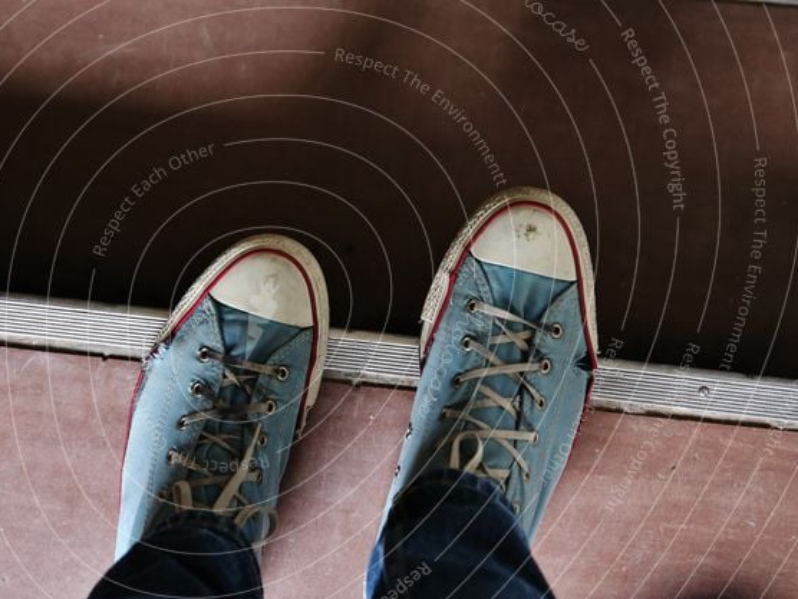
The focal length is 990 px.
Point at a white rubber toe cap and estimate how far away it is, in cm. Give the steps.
Pixel: (527, 242)
Edge pixels: (484, 229), (573, 256)
Size in the image = √((573 - 484)² + (256 - 229)²) = 93 px
True size ≈ 6.0 cm
Distance from the camera = focal length · true size / size in the image = 990 · 6.0 / 93 = 63.9 cm
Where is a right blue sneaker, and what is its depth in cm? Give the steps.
Pixel: (505, 351)
Edge pixels: (520, 526), (534, 190)
Size in the image = √((534 - 520)² + (526 - 190)²) = 336 px
True size ≈ 22.0 cm
Distance from the camera = focal length · true size / size in the image = 990 · 22.0 / 336 = 64.8 cm
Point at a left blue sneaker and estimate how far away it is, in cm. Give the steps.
Pixel: (226, 392)
Edge pixels: (119, 556), (292, 240)
Size in the image = √((292 - 119)² + (556 - 240)²) = 360 px
True size ≈ 23.6 cm
Distance from the camera = focal length · true size / size in the image = 990 · 23.6 / 360 = 64.9 cm
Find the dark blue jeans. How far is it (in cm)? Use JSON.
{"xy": [405, 592], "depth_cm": 61.7}
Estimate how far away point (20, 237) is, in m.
0.645
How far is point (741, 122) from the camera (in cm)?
64.3
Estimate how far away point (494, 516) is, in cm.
63.0
